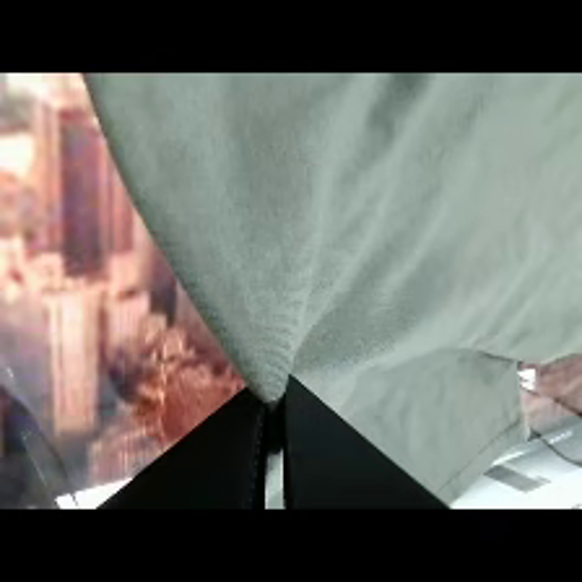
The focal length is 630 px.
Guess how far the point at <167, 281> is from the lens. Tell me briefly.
260 millimetres or so.
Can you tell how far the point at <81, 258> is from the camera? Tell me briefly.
Somewhere near 237 millimetres.
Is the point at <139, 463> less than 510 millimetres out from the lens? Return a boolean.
true
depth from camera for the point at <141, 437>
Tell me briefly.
Maybe 281 millimetres.
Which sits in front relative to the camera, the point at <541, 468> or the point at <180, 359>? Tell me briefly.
The point at <180, 359>, I think.
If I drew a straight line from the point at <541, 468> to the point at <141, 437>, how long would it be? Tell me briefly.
roughly 323 millimetres
